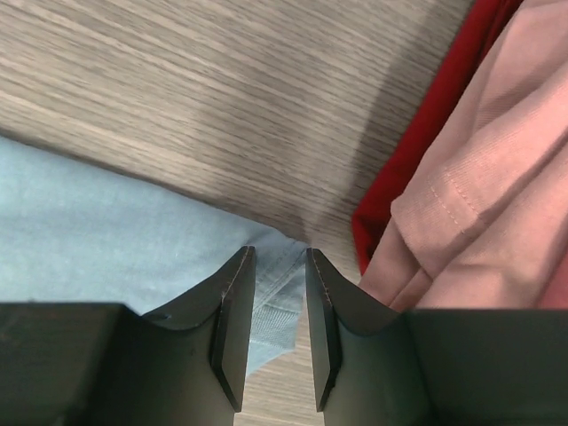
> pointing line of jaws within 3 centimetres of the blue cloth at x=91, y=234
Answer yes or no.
No.
